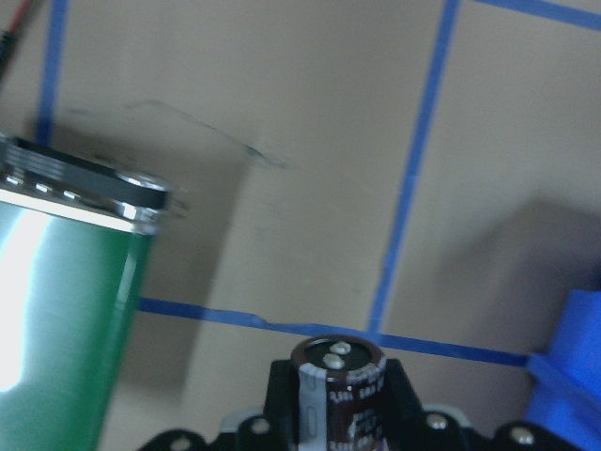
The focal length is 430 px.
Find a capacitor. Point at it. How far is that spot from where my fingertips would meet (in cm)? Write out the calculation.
Where the fingertips would meet: at (335, 385), depth: about 16.0 cm
Capacitor: at (339, 366), depth: about 12.4 cm
Forward = object depth - fingertip depth = 12.4 - 16.0 = -3.6 cm
Right of the fingertips: about -0.1 cm
Down from the fingertips: about -1.9 cm
Straight-line distance = sqrt(forward^2 + right^2 + down^2) = sqrt((-3.6)^2 + (-0.1)^2 + (-1.9)^2) = 4.1 cm
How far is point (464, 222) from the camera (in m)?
0.30
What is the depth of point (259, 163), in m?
0.28
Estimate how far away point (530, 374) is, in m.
0.32
